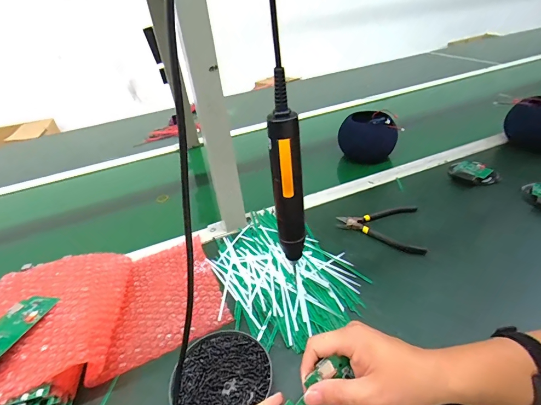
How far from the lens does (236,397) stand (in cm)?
35.3

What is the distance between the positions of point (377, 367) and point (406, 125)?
3.315 feet

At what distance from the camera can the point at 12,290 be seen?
0.448 m

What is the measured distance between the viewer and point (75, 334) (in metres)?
0.374

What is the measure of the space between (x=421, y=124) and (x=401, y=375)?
3.294ft

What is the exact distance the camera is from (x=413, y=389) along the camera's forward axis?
28.6cm

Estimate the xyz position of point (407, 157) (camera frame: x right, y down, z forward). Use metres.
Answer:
(0.540, -0.178, 1.267)

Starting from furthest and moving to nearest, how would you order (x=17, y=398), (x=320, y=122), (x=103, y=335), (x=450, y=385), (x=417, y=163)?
(x=320, y=122) → (x=417, y=163) → (x=103, y=335) → (x=17, y=398) → (x=450, y=385)

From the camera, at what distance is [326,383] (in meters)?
0.296

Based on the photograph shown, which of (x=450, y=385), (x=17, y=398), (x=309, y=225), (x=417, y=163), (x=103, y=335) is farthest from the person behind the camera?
(x=417, y=163)

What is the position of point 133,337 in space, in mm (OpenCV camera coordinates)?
(-186, 183, 437)

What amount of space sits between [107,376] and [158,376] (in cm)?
6.3

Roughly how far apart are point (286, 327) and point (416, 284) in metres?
0.220

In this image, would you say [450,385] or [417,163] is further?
[417,163]

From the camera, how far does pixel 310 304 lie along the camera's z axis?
1.476ft

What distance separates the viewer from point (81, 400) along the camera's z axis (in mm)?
380

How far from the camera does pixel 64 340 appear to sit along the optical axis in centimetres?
37.2

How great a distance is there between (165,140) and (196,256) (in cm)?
62.3

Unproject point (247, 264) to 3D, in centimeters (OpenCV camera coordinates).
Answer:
(-3.7, 10.1, 52.5)

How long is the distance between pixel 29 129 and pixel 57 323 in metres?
2.209

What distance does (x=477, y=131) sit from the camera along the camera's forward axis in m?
1.108

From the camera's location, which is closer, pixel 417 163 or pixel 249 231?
pixel 249 231

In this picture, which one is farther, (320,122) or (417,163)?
(320,122)
